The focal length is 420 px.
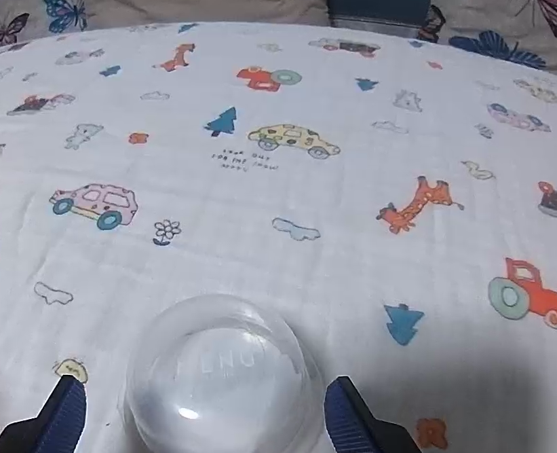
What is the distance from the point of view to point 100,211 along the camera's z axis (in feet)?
0.64

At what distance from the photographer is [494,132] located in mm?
251

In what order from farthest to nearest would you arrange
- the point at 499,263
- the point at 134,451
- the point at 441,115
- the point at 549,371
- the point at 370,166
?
1. the point at 441,115
2. the point at 370,166
3. the point at 499,263
4. the point at 549,371
5. the point at 134,451

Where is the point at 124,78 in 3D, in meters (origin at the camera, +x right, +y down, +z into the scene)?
(-0.114, -0.118, 0.295)

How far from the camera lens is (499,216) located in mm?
198

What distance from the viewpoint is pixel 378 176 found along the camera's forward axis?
21.4cm

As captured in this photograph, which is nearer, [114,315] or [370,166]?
[114,315]

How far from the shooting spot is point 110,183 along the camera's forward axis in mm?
210

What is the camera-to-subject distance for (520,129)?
0.844 ft

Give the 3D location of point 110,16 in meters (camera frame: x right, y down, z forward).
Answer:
(-0.382, -0.529, 0.877)

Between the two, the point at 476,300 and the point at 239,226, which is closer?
the point at 476,300

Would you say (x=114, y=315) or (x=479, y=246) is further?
(x=479, y=246)

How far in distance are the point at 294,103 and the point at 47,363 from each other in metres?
0.21

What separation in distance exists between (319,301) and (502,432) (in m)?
0.09

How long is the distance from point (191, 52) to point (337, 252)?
9.08 inches

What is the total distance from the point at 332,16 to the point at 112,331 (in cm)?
101.5

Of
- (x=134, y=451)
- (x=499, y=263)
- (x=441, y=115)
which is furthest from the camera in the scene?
(x=441, y=115)

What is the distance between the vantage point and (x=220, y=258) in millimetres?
177

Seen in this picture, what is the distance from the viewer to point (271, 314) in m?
0.16

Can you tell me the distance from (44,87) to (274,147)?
21.7 cm

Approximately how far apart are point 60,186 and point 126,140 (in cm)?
5.0

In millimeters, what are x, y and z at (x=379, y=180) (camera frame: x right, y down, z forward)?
(52, -24, 212)

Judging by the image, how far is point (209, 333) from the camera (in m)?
0.15
